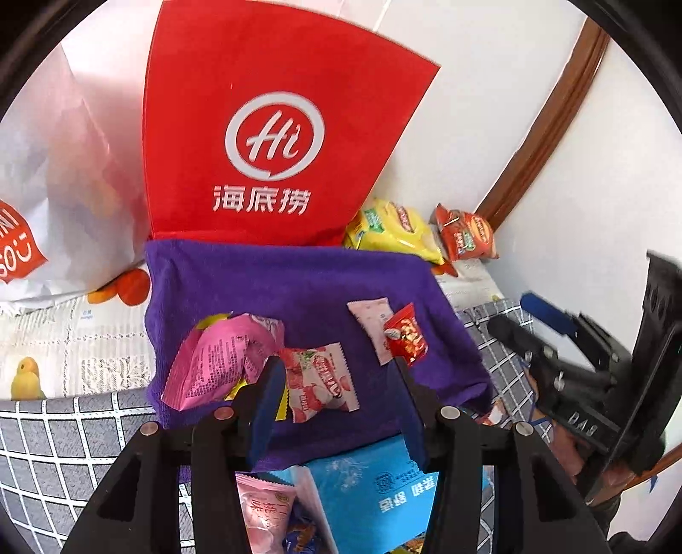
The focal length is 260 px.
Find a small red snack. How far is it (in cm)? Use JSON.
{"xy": [405, 336], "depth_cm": 26.0}
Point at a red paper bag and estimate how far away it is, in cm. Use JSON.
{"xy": [264, 140], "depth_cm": 18.5}
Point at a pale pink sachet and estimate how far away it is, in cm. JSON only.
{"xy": [371, 315], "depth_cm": 29.1}
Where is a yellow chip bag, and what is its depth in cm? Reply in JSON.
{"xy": [392, 230], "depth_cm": 37.2}
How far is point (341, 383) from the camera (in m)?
0.23
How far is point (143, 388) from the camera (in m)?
0.17
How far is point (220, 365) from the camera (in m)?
0.15
